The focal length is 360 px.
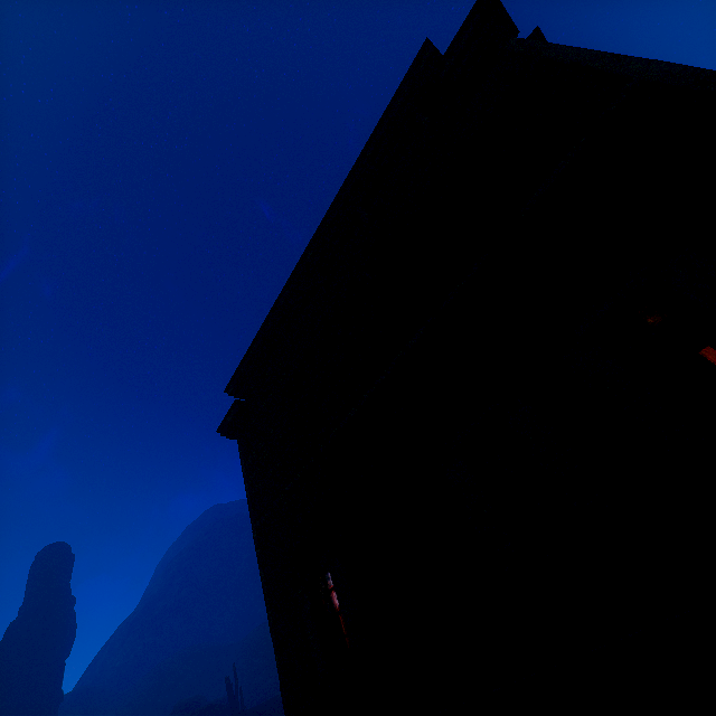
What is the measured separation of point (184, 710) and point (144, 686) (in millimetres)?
21474

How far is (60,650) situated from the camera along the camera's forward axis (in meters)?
54.8

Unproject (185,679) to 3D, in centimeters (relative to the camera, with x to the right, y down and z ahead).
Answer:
(-2957, 5503, 6125)

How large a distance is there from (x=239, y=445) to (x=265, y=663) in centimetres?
6528

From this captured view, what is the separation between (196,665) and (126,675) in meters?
23.3

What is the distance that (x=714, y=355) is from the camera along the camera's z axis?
16.8 ft

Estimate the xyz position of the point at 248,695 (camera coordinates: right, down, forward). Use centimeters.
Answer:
(-1607, 4970, 5275)

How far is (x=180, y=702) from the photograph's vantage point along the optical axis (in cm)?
4991

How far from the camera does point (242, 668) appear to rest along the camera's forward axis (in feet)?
192

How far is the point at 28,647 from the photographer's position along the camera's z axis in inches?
2078

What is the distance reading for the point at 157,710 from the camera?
5712 centimetres

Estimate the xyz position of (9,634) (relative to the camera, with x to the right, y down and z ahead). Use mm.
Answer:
(-52444, 41669, 53875)

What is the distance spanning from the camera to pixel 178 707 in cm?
4888

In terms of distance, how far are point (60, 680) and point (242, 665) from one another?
26.0 meters

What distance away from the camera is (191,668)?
63250 mm

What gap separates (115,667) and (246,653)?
39.2m

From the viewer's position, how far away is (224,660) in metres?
64.7
